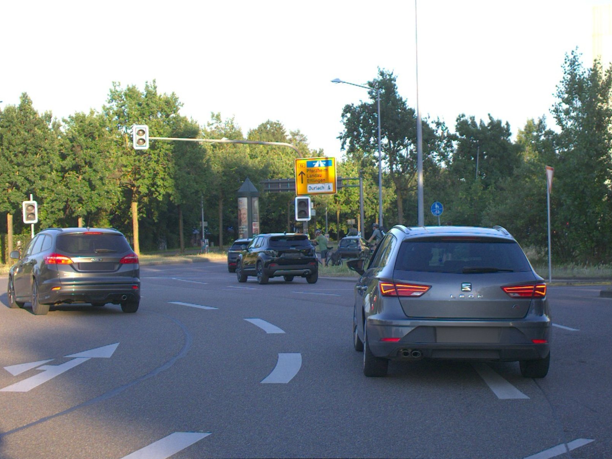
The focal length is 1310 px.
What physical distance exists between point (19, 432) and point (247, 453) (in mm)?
1849

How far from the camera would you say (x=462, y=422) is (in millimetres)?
9631

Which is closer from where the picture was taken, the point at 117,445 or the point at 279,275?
the point at 117,445

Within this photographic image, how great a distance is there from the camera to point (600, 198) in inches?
1814

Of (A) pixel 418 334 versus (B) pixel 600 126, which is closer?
(A) pixel 418 334

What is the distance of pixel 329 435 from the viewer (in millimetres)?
9076

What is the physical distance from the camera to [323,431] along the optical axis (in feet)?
30.2

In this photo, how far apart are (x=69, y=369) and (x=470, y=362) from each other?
14.0ft

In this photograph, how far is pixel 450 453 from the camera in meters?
8.35

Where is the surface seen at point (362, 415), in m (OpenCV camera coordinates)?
(0.43, 1.39, 9.84)

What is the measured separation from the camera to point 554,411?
1014 centimetres

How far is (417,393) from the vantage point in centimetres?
1134

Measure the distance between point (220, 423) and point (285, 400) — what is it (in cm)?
136

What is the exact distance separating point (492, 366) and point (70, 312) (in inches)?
495

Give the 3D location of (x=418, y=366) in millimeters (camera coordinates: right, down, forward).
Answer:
(966, 1169, 11292)

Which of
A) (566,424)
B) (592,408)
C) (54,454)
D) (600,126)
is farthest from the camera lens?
(600,126)

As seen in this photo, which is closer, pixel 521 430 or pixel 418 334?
pixel 521 430

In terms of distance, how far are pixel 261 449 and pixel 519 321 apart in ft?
11.0

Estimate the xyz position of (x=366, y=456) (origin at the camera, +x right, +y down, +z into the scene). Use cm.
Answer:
(38, 141, 821)

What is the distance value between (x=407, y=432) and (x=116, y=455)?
2.11 metres

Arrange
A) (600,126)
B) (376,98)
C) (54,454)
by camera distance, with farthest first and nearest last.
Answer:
(376,98), (600,126), (54,454)

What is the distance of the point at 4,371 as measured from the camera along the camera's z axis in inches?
511

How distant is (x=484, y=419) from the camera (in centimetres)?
981
